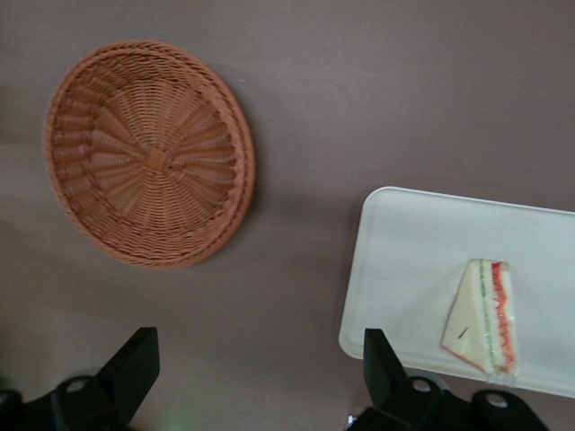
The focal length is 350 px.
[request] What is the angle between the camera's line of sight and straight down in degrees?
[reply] 16 deg
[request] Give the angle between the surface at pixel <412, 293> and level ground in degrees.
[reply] 1 deg
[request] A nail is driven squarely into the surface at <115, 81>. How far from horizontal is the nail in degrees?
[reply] 31 deg
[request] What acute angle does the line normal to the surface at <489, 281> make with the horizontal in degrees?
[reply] 35 deg
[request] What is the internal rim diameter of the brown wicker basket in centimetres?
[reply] 27 cm
